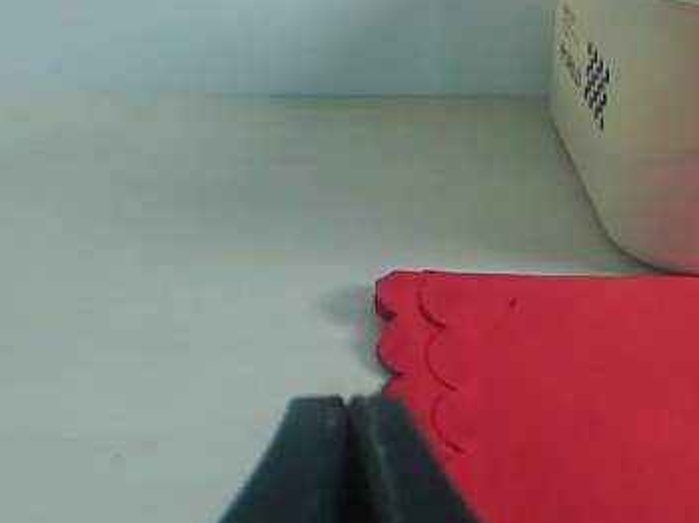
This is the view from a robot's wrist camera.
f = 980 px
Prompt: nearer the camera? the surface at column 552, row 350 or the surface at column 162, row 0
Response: surface at column 552, row 350

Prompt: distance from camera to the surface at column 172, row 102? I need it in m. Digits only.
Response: 0.653

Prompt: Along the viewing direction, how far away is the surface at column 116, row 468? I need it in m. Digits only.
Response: 0.377

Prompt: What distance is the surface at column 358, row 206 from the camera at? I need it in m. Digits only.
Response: 0.537

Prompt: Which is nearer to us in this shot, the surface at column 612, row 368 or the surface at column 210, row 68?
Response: surface at column 612, row 368

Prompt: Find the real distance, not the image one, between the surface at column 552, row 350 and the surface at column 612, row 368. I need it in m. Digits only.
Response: 0.026

